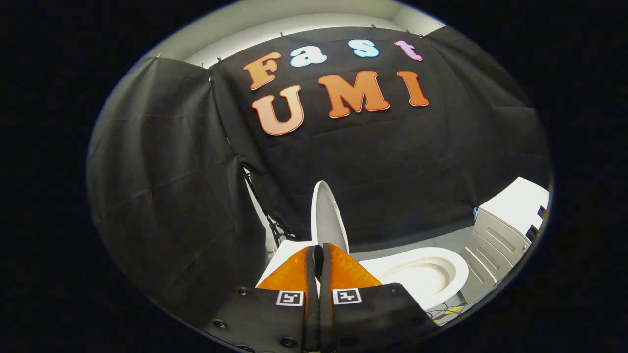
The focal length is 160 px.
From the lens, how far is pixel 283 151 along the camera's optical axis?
43.42 inches

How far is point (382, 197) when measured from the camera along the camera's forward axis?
1.112m

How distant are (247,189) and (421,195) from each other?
1352mm

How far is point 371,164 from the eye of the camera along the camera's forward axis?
1030 mm

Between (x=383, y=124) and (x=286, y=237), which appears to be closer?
(x=383, y=124)

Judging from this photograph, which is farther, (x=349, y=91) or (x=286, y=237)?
(x=286, y=237)

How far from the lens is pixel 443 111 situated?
816 mm

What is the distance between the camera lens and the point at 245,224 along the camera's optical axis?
3.397 ft

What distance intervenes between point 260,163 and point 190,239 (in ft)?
2.663

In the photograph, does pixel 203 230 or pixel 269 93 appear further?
pixel 269 93

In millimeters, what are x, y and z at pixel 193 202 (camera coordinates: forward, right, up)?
(691, -699, -123)

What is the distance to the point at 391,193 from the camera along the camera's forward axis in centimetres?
108.9

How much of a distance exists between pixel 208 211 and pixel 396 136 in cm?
130.3

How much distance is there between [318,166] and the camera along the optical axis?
3.598 feet

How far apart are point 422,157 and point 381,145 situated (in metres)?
0.332

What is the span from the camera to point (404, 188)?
1.062m

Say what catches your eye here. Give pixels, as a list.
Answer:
- bowl [458, 274]
- toilet lid [327, 215]

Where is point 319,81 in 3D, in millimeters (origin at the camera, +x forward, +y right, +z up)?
(868, 5, 780)
